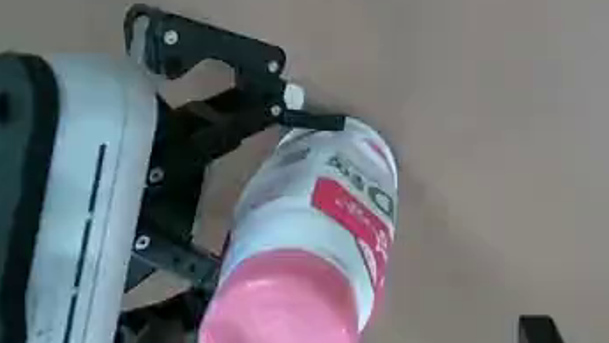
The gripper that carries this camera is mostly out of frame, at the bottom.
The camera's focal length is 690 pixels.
> My fingers need to get to the drink bottle at (330, 211). Left or right, up or down, forward or back, by how much each in mm?
11 left, then 13 up, then 51 forward
